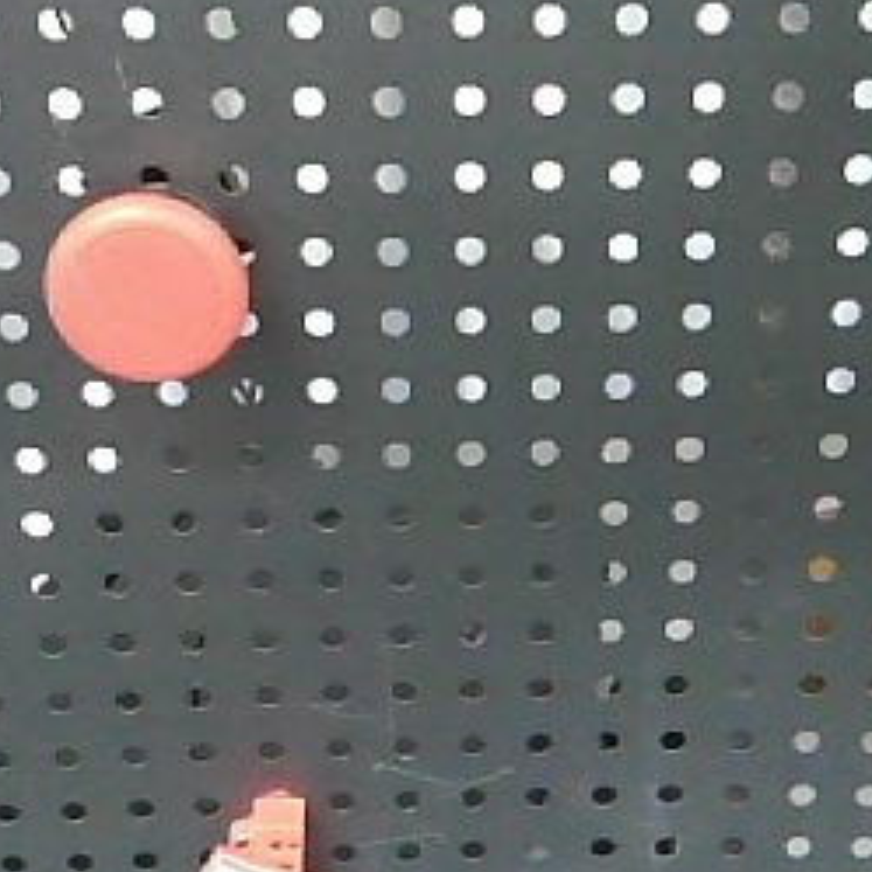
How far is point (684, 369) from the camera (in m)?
0.365
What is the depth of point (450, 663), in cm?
39.7
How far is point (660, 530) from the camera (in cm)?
38.3
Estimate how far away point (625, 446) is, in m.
0.373
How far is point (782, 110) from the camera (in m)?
0.342
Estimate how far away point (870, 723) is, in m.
0.406
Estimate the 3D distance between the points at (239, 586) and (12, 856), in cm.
9.6
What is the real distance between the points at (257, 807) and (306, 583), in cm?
6.3
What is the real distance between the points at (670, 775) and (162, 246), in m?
0.180
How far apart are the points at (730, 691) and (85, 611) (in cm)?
14.9
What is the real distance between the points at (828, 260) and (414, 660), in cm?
13.1
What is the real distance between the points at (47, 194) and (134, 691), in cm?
12.0
